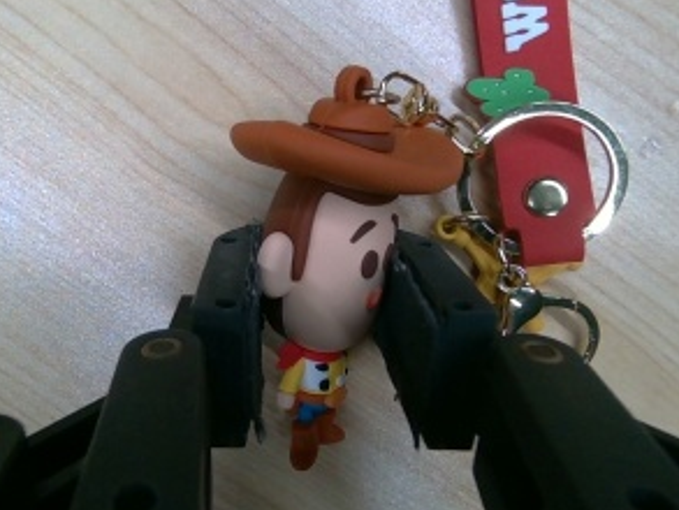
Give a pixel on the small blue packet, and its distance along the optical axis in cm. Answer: Not in the image.
